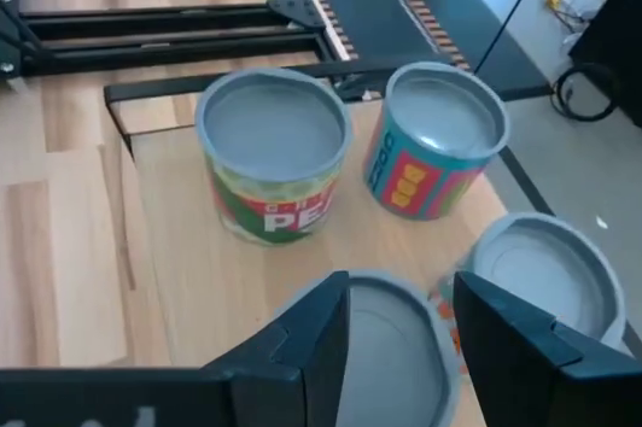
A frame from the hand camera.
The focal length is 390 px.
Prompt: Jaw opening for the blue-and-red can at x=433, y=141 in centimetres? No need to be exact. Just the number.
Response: 6

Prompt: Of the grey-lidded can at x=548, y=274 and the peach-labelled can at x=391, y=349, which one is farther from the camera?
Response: grey-lidded can

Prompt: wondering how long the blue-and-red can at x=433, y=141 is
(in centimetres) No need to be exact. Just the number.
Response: 8

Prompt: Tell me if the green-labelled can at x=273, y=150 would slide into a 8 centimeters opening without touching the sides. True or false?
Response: true

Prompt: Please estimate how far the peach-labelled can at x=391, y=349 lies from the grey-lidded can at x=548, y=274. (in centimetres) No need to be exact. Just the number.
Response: 8

